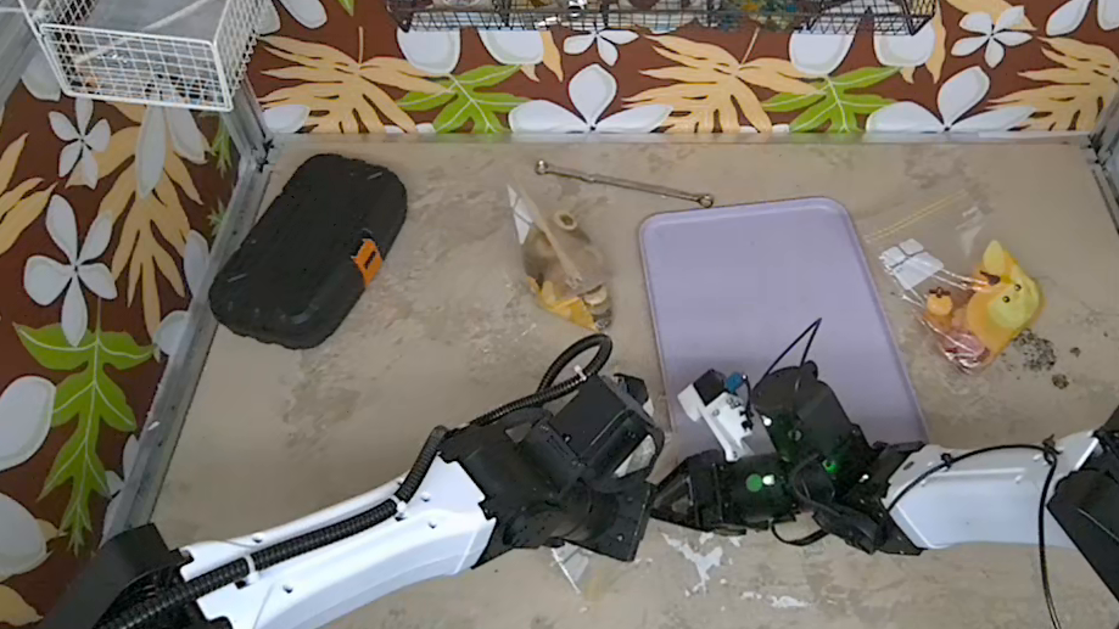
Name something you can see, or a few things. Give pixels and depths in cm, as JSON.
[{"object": "black hard case", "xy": [322, 237], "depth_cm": 104.8}, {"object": "ziploc bag with brown items", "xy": [563, 263], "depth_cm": 91.9}, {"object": "metal rod tool", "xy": [544, 167], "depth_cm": 120.0}]
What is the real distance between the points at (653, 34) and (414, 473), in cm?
73.2
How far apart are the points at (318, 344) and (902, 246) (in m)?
0.681
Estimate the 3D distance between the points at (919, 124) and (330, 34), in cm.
80.6
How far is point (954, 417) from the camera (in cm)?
96.9
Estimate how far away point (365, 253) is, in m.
1.042
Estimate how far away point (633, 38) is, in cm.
114.7
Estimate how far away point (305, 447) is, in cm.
94.9
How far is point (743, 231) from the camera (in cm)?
112.3
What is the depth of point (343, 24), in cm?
112.0
